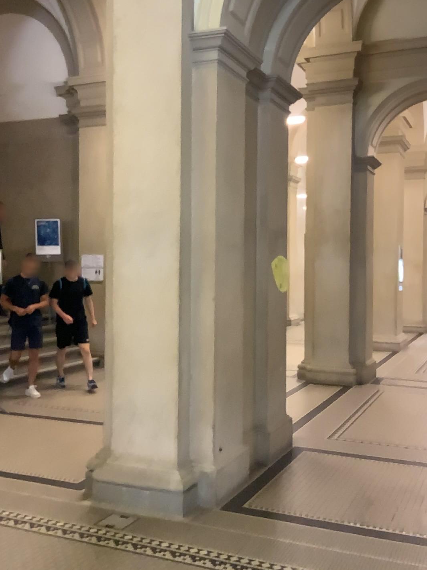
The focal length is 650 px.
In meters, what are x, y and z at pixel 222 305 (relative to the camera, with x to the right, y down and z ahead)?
(0.06, 0.15, 4.70)

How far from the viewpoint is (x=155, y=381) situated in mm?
4386

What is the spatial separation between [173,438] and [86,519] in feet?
2.44

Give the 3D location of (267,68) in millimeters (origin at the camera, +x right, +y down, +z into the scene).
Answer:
(403, -1629, 4797)

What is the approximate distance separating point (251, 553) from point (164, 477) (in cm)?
93

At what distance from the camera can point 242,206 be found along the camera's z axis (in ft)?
15.7

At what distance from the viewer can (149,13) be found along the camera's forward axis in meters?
4.34

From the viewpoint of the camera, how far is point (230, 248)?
4746 millimetres

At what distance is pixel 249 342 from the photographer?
4.87 m

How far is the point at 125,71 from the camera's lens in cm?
444

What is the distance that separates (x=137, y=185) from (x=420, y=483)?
294 centimetres

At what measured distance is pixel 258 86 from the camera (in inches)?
190

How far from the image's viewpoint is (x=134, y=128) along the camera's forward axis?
4.41 meters

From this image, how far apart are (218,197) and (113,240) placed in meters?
0.82

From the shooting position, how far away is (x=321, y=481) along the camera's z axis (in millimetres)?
4803

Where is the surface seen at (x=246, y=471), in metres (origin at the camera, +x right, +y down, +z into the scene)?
(0.24, 1.38, 4.80)

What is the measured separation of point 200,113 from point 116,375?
1.92 metres
